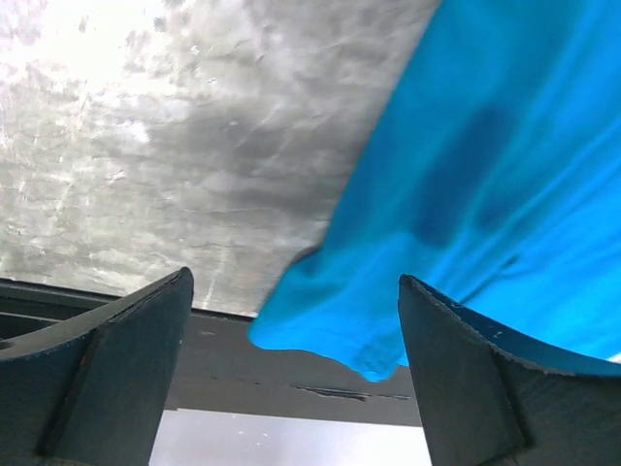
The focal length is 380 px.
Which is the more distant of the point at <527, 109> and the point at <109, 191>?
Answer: The point at <109, 191>.
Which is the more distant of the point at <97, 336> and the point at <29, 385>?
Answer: The point at <97, 336>.
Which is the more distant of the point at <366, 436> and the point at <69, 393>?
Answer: The point at <366, 436>.
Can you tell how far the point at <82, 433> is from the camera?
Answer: About 8.0 centimetres.
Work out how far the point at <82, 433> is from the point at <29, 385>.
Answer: About 2.2 centimetres.
